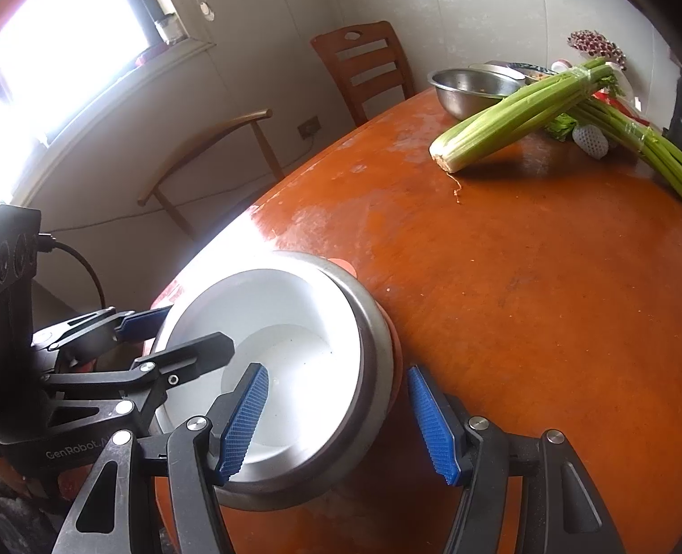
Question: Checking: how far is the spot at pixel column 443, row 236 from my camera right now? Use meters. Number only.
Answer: 0.234

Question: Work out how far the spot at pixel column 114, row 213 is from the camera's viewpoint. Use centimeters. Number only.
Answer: 63.3

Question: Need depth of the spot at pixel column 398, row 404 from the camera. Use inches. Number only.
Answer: 6.5

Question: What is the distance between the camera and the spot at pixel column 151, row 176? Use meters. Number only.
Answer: 0.687

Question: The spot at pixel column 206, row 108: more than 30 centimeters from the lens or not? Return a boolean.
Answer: true

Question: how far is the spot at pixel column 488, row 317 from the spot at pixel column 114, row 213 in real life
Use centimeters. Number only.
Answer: 96.3

